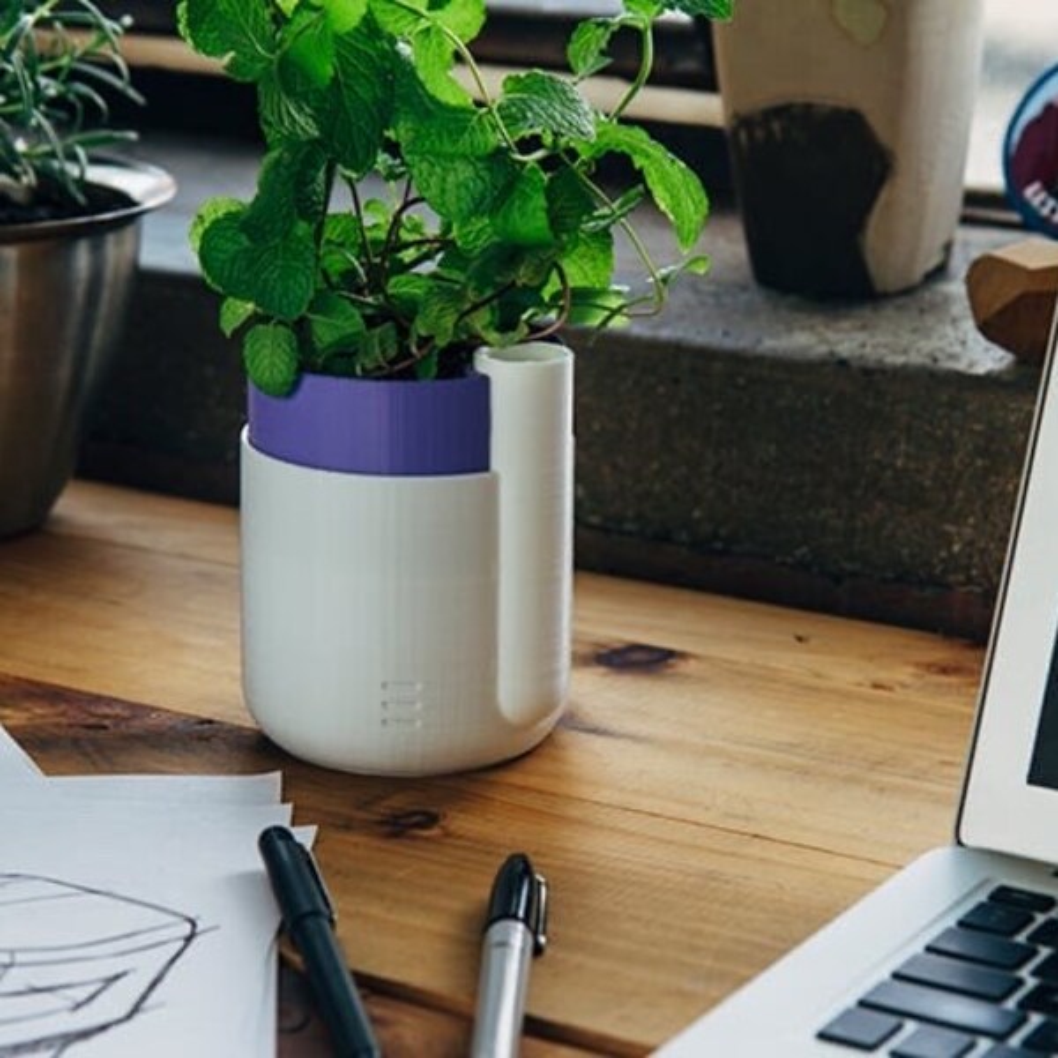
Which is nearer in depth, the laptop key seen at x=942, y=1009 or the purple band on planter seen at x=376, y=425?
The laptop key.

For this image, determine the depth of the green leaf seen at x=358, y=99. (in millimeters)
About 1118 millimeters.

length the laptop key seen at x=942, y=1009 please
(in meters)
close to 0.040 meters

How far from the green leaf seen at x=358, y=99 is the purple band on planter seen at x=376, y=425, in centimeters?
9.8 centimeters

